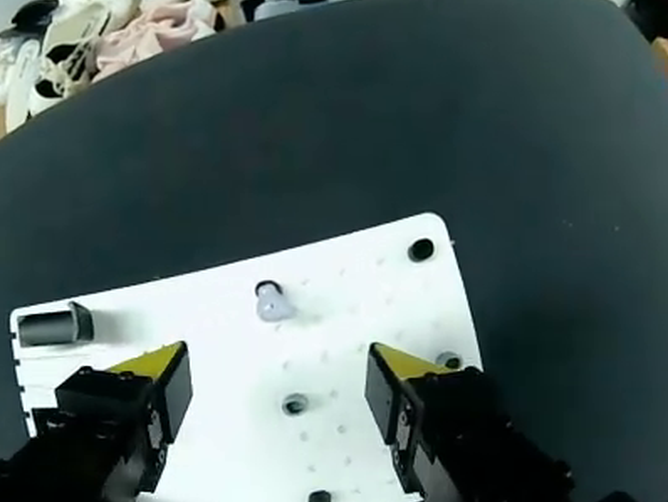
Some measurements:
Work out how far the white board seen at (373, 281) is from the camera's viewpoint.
7.2 inches.
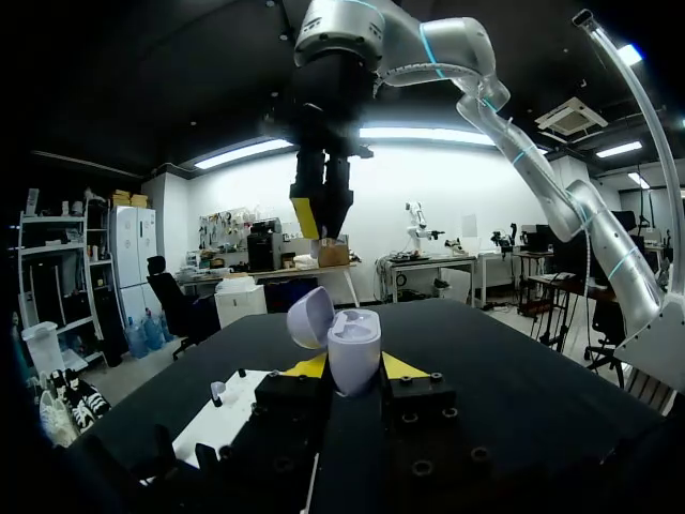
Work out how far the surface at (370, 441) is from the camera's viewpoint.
6.9 inches.
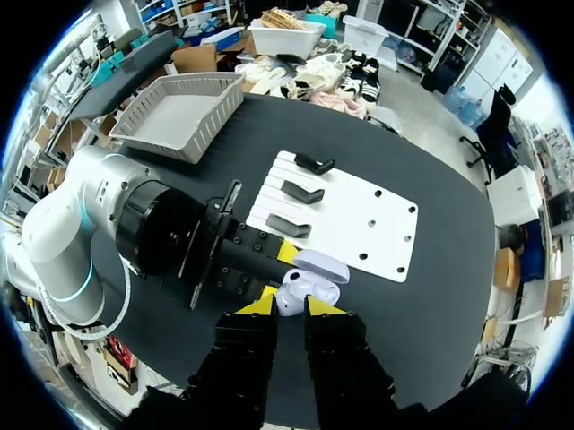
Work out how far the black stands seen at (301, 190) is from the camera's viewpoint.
11.7 inches.
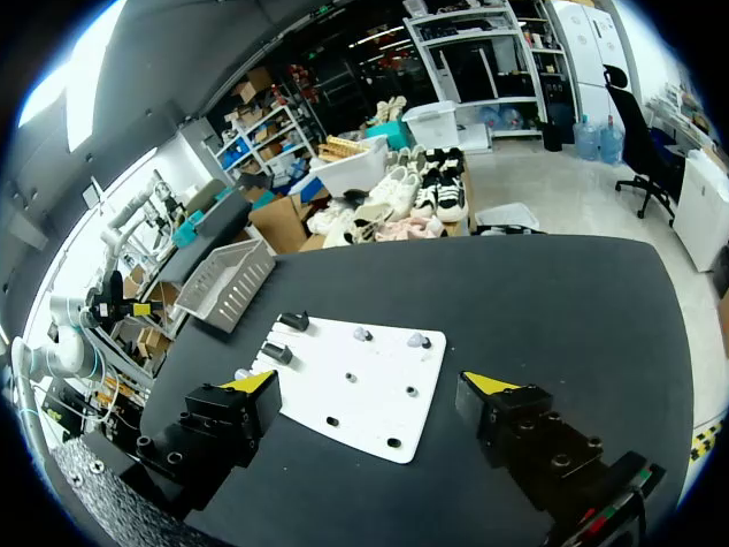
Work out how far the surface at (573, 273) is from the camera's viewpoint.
9.5 inches.
